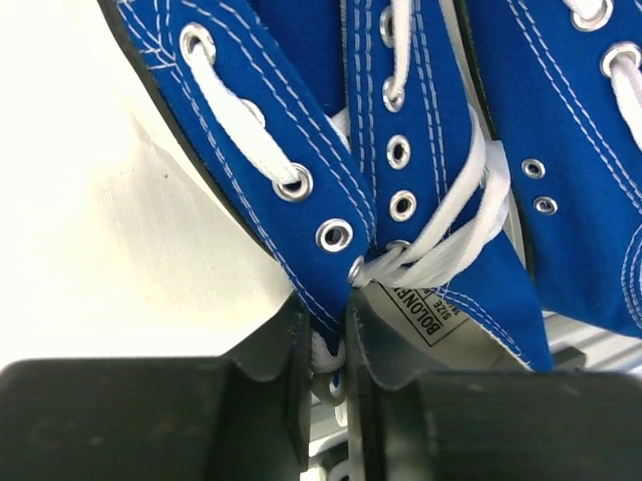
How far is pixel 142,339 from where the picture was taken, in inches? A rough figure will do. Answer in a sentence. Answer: Pixel 142,339 is at a depth of 6 inches.
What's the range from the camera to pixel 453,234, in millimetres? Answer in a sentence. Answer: Pixel 453,234 sits 127 millimetres from the camera.
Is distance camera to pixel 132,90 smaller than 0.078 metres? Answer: No
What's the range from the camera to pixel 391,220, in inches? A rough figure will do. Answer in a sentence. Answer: The distance between the lens and pixel 391,220 is 5 inches.
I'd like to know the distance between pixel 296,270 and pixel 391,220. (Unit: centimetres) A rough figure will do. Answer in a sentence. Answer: Taking depth into account, pixel 296,270 and pixel 391,220 are 3 centimetres apart.
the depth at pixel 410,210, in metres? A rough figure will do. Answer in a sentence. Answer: The camera is separated from pixel 410,210 by 0.12 metres.
